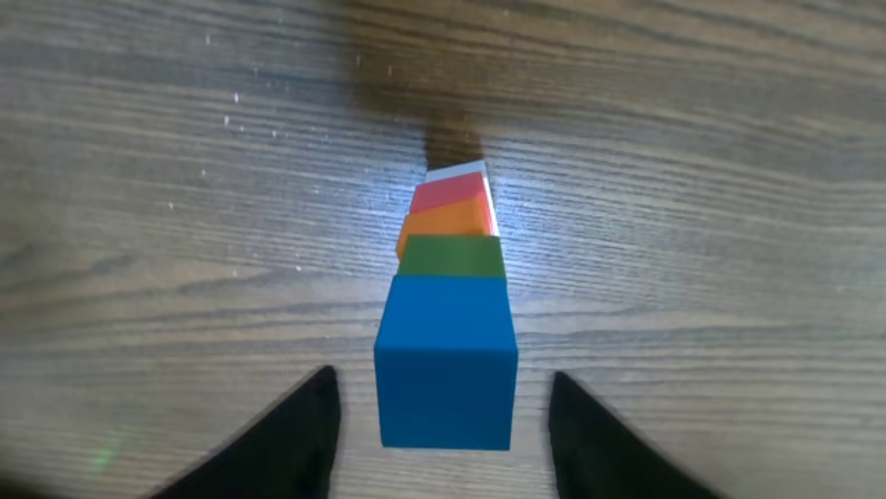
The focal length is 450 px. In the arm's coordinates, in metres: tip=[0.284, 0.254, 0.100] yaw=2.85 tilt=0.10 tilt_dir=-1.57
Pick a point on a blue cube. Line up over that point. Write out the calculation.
Blue cube: pixel (447, 341)
Spot straight below the gripper: (442, 393)
Error right in the picture ≈ 0.002 m
Error up in the picture ≈ 0.021 m
Picture right, in the arm's axes = (cos(yaw), sin(yaw)) = (cos(2.85), sin(2.85)) = (-0.958, 0.287)
Picture up, in the arm's axes = (-sin(yaw), cos(yaw)) = (-0.287, -0.958)
Move = error right * picture right + error up * picture up = 0.002 * (-0.958, 0.287) + 0.021 * (-0.287, -0.958) = (-0.008, -0.020) m
Target = tip + move = (0.284, 0.254) + (-0.008, -0.020) = (0.276, 0.234) m
Distance to move = sqrt((-0.008)^2 + (-0.020)^2) = 0.022 m
Already lined up (within 0.02 m)? 0.022 >= 0.02, so no
